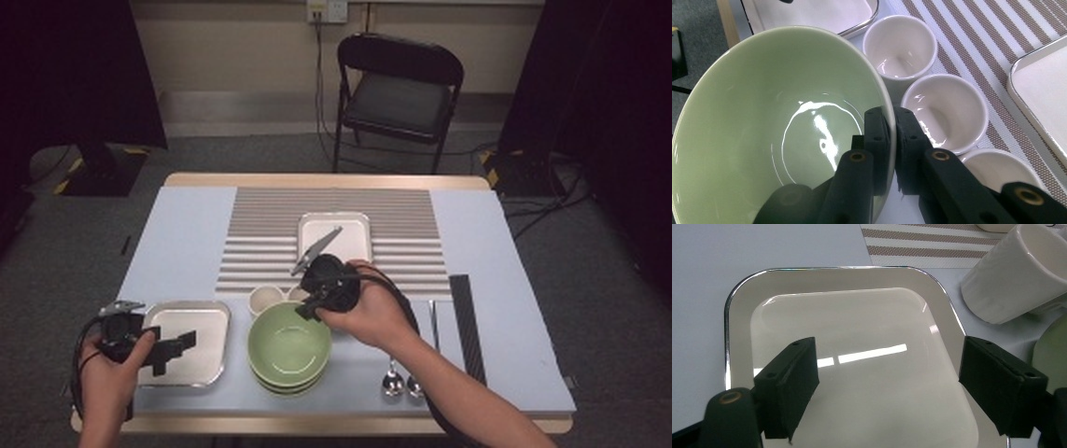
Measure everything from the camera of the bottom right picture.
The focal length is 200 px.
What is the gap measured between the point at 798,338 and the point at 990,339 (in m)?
0.17

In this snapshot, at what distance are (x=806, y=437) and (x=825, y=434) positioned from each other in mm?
10

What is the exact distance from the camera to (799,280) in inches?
5.38

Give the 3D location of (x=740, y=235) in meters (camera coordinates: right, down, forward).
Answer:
(-0.102, -0.079, 0.157)

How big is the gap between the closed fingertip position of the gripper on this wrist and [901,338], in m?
0.05

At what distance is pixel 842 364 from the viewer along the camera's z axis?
13.7 centimetres

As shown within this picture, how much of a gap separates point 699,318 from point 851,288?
0.331 feet

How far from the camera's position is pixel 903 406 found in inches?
5.39

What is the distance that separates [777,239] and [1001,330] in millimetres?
221

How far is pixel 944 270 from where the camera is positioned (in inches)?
8.27

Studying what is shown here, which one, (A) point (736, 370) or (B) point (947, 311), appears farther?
(B) point (947, 311)

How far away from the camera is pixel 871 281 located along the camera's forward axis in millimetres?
158

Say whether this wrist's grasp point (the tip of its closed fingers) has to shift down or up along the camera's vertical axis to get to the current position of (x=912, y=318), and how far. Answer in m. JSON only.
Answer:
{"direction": "up", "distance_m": 0.022}

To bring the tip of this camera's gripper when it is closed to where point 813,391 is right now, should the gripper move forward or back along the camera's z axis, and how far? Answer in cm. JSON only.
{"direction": "back", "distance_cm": 2.3}

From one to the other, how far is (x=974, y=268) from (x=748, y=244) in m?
0.19

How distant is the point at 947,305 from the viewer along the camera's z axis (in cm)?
16.1

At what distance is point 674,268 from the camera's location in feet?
0.44

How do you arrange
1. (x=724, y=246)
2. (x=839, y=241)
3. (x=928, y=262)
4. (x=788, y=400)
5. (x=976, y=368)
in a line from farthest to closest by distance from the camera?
1. (x=928, y=262)
2. (x=839, y=241)
3. (x=724, y=246)
4. (x=976, y=368)
5. (x=788, y=400)

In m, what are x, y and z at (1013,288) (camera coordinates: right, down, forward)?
(0.111, -0.036, 0.154)

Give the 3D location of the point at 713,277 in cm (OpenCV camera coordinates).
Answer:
(-10.8, -4.0, 13.8)

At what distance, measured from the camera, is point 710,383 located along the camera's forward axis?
0.371 ft

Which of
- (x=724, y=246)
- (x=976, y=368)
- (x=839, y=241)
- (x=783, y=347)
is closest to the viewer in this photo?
(x=976, y=368)

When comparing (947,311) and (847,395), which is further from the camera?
(947,311)

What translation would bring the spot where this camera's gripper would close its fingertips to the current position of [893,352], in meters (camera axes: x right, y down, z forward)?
(0.008, 0.005, 0.037)

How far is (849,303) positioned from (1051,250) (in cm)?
17.5

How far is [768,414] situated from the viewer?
6.3 centimetres

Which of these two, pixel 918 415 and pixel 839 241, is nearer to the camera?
pixel 918 415
